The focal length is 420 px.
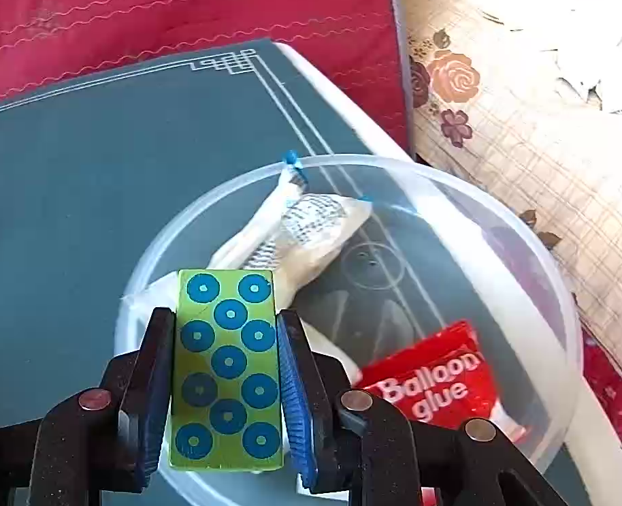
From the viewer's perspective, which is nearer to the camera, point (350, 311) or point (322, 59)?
point (350, 311)

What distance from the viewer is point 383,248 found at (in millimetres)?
258

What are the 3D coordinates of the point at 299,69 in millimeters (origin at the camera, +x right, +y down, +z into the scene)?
(-8, -208, 450)

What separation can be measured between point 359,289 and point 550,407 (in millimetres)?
124

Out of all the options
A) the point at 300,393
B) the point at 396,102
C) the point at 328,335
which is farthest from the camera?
the point at 396,102

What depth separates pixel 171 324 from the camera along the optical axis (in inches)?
4.21

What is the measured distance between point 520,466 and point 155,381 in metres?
0.08

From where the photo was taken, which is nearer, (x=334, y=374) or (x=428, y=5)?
(x=334, y=374)

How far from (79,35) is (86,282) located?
48.6 centimetres

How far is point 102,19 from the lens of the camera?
50.5 centimetres

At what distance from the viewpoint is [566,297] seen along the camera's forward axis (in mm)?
192

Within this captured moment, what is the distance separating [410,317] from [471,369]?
5.6 cm

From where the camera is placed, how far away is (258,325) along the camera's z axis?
114 millimetres

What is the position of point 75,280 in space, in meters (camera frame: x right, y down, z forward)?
(-0.145, 0.020, 0.232)

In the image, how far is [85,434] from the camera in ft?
0.20

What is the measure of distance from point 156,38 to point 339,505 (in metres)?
0.64

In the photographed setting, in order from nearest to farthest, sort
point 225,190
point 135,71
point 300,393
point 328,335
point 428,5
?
point 300,393 → point 328,335 → point 225,190 → point 135,71 → point 428,5

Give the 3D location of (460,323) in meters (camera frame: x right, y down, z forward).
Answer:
(0.074, 0.035, 0.196)

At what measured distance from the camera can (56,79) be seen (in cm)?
51.3

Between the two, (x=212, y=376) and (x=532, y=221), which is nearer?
(x=212, y=376)

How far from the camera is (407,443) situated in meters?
0.07

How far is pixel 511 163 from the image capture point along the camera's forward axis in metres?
0.80

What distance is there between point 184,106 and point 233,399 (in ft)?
1.17
